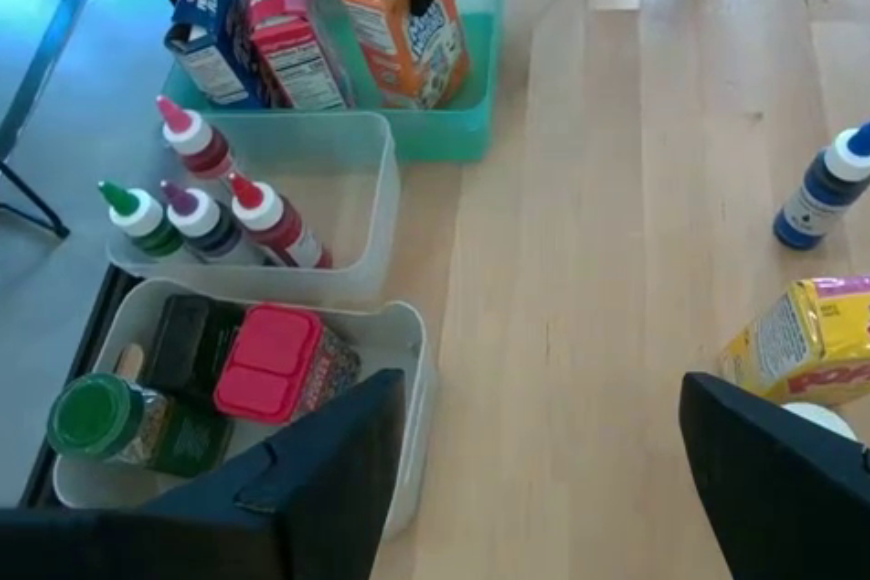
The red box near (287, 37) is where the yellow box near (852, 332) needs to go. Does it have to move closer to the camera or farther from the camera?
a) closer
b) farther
b) farther
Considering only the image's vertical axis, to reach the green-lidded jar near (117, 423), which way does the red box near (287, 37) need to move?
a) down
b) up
a) down
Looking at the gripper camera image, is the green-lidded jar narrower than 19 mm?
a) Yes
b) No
b) No
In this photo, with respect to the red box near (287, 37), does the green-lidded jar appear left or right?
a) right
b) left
b) left
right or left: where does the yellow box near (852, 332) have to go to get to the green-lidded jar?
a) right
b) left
b) left
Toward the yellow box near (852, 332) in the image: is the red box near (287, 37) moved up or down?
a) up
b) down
b) down
